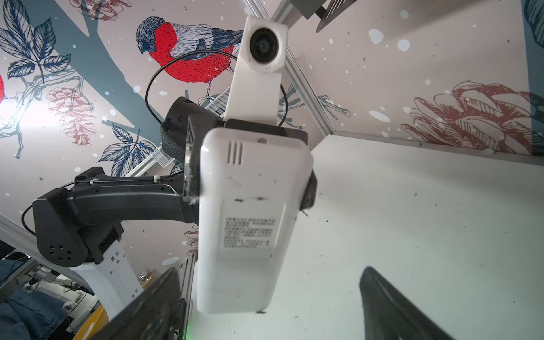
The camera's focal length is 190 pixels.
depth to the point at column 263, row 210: 9.6 cm
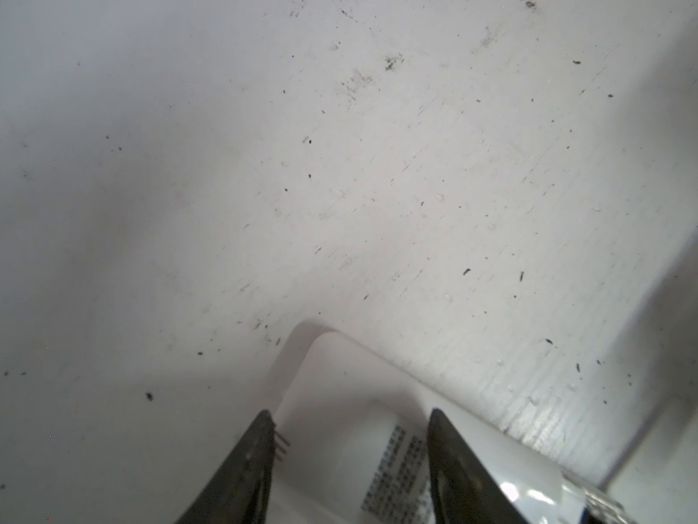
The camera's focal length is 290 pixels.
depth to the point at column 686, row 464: 11.5 cm
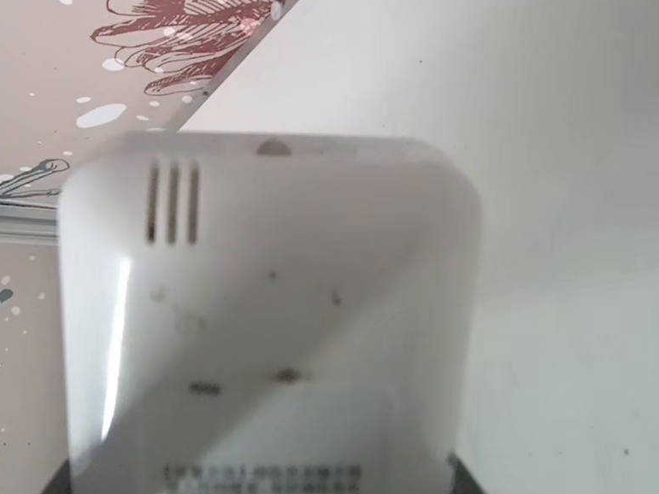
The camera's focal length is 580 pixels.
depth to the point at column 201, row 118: 46.3 cm
